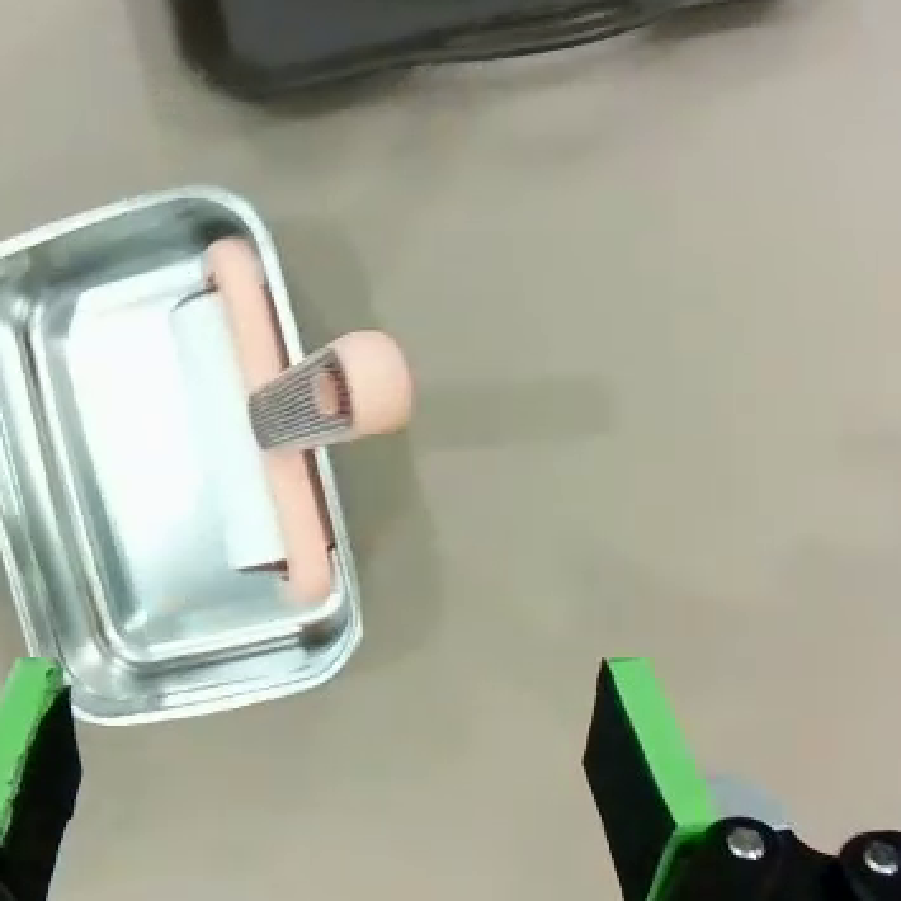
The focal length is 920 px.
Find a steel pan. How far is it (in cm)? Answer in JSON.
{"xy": [85, 562], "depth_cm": 37.1}
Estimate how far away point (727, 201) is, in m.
0.350
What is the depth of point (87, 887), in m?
0.389
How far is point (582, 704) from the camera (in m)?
0.364
